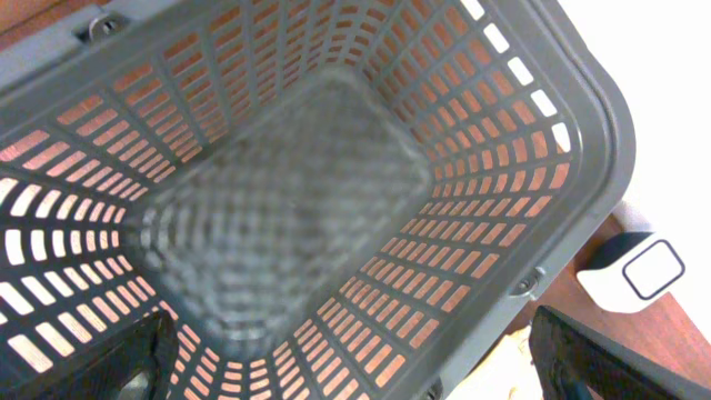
how far is the spot at pixel column 79, row 210 from the spot at pixel column 142, row 162 in real life
1) 4.2 centimetres 2) 6.6 centimetres
2) 6.6 centimetres
In this picture, how far from the camera is the spot at pixel column 693, row 65?
1) 41.0 centimetres 2) 16.4 centimetres 3) 25.9 centimetres
1) 41.0 centimetres
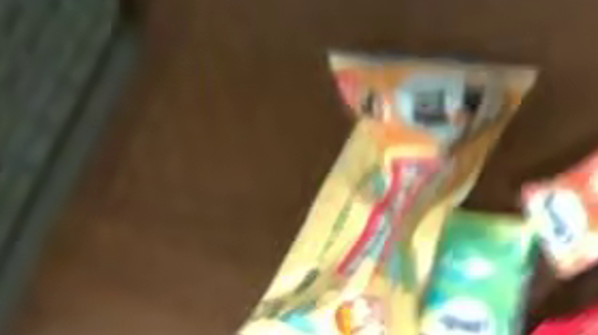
how far is the spot at pixel column 287, row 1 from the spot at pixel column 355, row 3 in real life
1) 3.5 centimetres 2) 1.0 centimetres 3) 6.6 centimetres 4) 1.8 centimetres
3) 6.6 centimetres
In this picture, how far from the camera is the spot at pixel column 231, row 73?
1) 112.7 centimetres 2) 219.7 centimetres 3) 57.9 centimetres 4) 428.1 centimetres
3) 57.9 centimetres
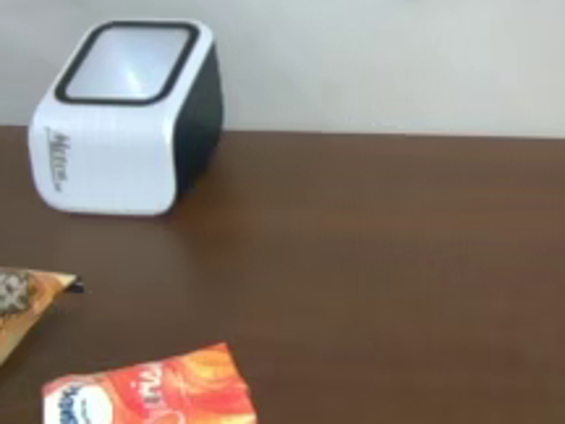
how far is the spot at pixel column 393, row 391 from the spot at pixel column 343, row 320 in real life
1) 6.2 centimetres 2) 3.3 centimetres
1) 6.2 centimetres
In this picture, how far from the camera is the spot at pixel column 393, row 391?
1) 84.7 centimetres 2) 37.6 centimetres 3) 56.5 centimetres
2) 37.6 centimetres
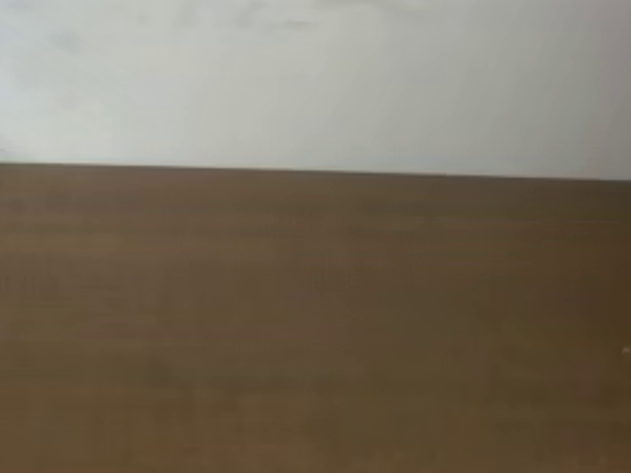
how far is the spot at pixel column 418, row 130 from the spot at pixel column 248, row 111 in real life
1) 22.6 centimetres 2) 4.7 centimetres 3) 13.5 centimetres 4) 8.0 centimetres
3) 13.5 centimetres
In this picture, how far from the camera is the spot at pixel column 569, row 92?
1) 24.4 centimetres 2) 106.2 centimetres 3) 39.8 centimetres 4) 65.0 centimetres
4) 65.0 centimetres
